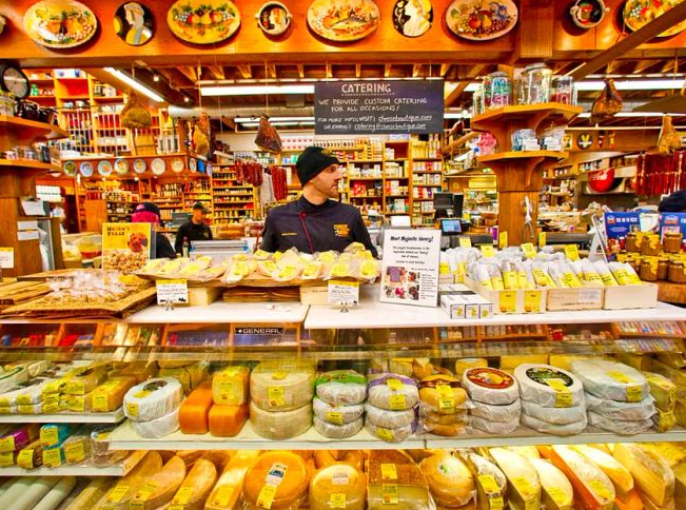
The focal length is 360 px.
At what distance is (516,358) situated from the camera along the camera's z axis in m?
1.57

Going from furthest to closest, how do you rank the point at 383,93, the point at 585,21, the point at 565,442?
the point at 383,93, the point at 585,21, the point at 565,442

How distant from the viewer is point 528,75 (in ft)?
8.31

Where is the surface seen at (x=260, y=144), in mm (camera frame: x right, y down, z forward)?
(-1097, -1471, 4815)

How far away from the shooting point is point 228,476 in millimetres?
1535

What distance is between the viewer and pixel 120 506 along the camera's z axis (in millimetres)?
1426

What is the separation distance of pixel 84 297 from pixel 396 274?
1293mm

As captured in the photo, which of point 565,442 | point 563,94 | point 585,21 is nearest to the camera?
point 565,442

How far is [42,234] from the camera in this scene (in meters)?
3.20

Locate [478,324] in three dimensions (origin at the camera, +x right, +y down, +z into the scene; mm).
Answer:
(527, 267, 1399)

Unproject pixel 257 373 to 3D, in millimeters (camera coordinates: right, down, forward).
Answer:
(-344, 477, 1462)

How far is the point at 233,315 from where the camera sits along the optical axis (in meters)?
1.47

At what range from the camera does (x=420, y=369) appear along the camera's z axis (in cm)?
158

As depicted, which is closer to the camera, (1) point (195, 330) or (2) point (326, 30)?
(1) point (195, 330)

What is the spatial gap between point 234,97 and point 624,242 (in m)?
8.87

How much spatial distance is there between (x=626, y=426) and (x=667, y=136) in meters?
5.19

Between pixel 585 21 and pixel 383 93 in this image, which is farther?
pixel 383 93

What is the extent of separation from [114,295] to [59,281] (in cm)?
35

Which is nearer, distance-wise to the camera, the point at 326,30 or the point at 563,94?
the point at 563,94

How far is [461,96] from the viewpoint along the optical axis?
762cm

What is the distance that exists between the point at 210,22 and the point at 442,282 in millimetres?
3099

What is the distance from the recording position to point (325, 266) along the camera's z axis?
166 cm

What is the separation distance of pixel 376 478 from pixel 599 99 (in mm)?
4164
